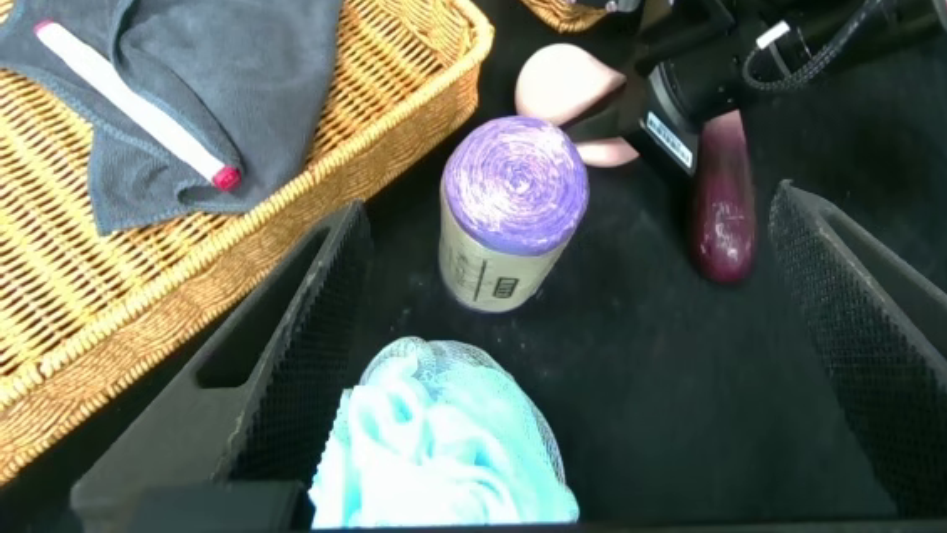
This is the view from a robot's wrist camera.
width (the roll near (515, 178)):
6.1 cm
